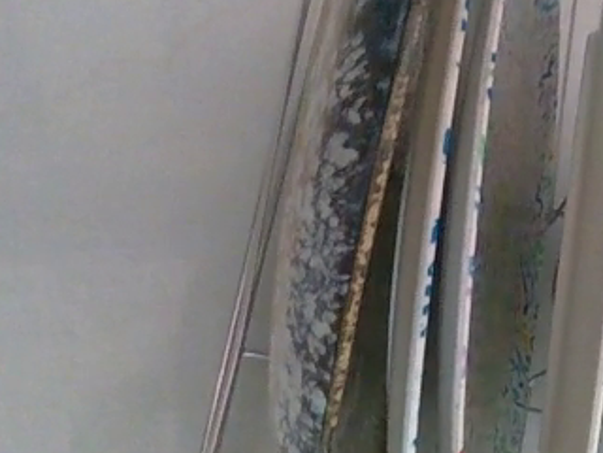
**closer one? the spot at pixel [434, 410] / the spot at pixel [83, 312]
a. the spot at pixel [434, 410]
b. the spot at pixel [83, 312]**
a.

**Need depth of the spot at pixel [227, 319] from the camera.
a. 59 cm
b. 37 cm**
b.

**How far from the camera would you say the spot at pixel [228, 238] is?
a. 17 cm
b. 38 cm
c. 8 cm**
b.

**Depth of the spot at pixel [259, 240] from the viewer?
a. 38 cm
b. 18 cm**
a.

